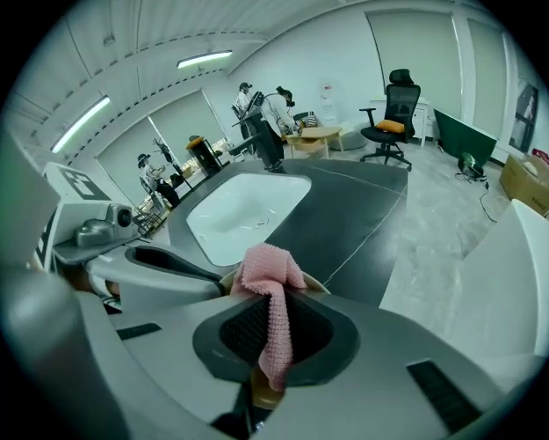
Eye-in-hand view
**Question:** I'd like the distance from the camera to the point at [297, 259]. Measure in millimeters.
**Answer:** 181mm

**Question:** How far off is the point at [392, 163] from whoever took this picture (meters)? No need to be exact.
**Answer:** 1.36m

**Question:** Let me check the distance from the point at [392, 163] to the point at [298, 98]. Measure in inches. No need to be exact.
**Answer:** 105in

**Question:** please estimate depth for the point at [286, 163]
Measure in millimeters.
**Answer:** 429mm

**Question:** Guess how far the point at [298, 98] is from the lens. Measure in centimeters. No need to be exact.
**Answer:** 252cm

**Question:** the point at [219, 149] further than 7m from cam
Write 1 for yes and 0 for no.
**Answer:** 0

